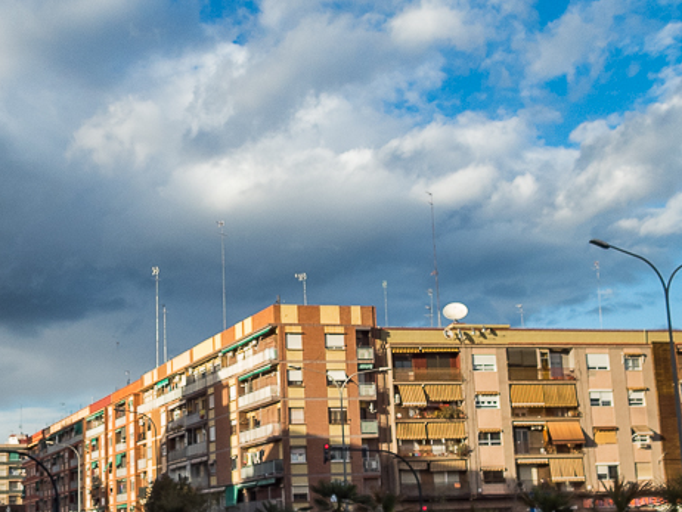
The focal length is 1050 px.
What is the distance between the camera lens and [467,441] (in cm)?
6854

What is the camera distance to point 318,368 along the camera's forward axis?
6834 cm

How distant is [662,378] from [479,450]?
14.0 meters

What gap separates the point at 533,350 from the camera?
2816 inches

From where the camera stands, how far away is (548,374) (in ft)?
235

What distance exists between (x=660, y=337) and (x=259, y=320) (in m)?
27.6

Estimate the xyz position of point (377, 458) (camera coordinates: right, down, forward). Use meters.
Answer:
(2.32, 13.17, 68.01)

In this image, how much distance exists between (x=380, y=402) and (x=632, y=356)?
17686mm

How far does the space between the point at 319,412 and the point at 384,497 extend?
36.4 metres

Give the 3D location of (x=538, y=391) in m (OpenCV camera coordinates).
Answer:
(13.02, 9.09, 70.59)

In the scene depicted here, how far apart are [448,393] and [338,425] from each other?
767 cm

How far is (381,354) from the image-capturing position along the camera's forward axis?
7030 centimetres

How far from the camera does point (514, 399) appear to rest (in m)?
70.1

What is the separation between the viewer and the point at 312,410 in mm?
67497

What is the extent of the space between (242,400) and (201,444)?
321 inches

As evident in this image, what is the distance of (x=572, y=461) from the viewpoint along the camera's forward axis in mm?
69673

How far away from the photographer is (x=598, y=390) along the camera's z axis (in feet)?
235

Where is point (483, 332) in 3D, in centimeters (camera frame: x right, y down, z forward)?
(953, 525, 7163)
